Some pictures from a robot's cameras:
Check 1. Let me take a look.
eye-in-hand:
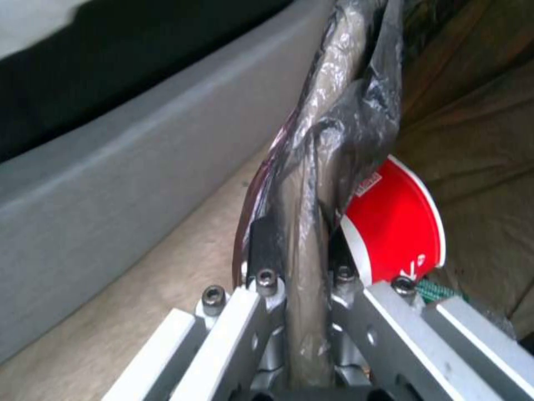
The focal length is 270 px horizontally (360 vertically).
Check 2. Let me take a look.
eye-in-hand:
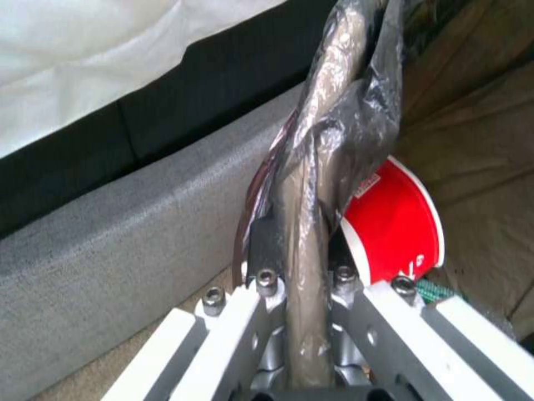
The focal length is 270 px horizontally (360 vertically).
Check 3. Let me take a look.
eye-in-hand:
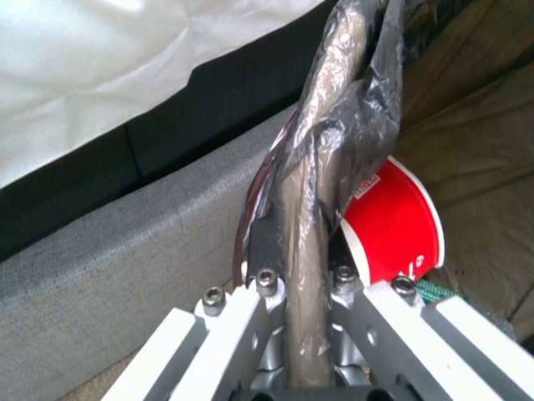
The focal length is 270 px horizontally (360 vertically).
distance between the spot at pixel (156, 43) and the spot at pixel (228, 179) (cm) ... 15
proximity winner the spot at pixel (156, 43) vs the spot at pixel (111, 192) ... spot at pixel (156, 43)
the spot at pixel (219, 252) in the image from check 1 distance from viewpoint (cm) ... 43
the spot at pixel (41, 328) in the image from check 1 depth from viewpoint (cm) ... 34
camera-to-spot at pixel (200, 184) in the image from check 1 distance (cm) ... 47
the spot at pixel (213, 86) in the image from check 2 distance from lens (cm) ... 30
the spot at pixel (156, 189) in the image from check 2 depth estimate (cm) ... 29
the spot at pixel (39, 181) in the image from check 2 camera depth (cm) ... 24
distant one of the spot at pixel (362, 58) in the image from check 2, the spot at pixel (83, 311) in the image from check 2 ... spot at pixel (83, 311) in the image from check 2
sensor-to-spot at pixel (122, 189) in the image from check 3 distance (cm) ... 29
